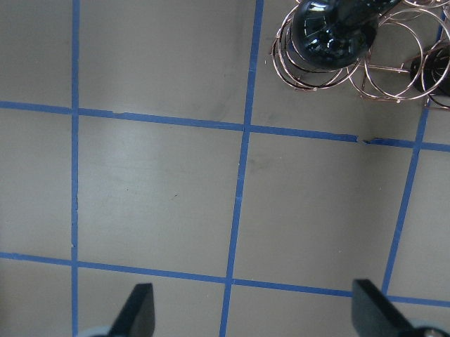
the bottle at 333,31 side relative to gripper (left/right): Right
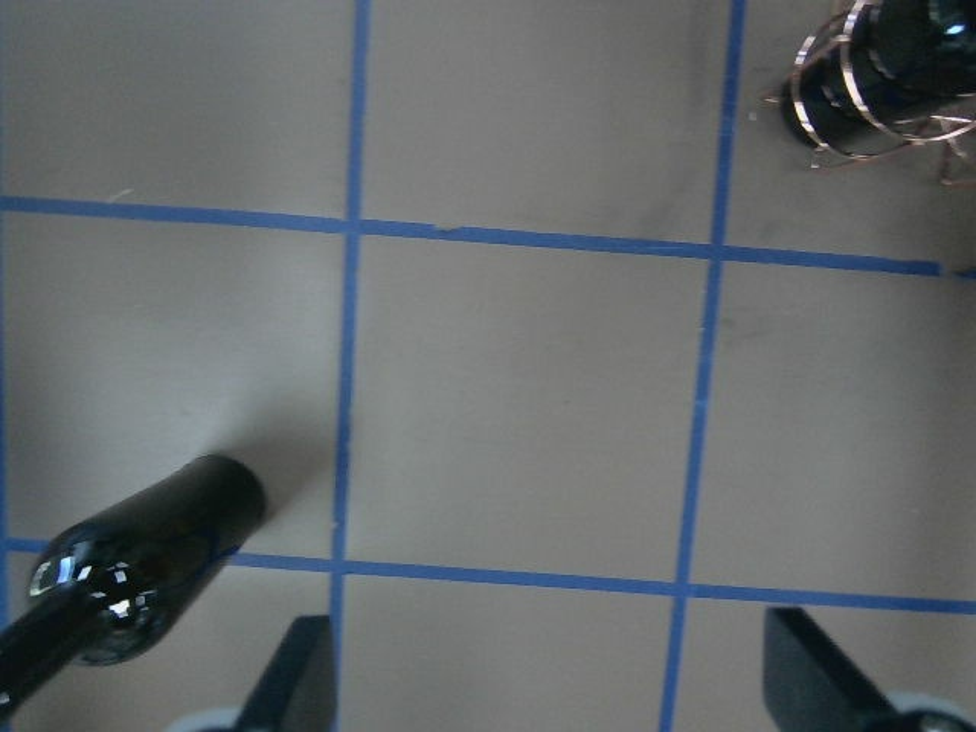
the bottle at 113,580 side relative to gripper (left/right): Left
